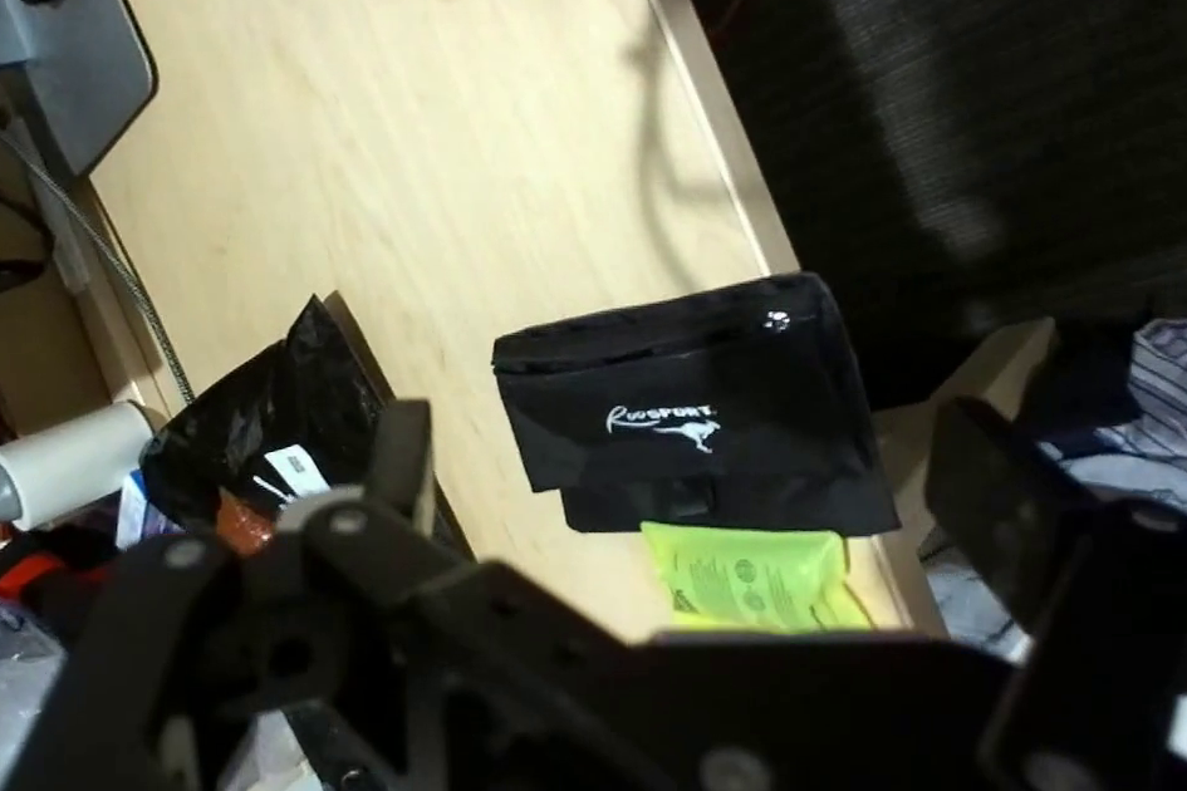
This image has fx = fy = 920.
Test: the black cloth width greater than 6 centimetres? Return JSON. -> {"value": true}
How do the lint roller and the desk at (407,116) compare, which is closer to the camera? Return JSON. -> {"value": "desk"}
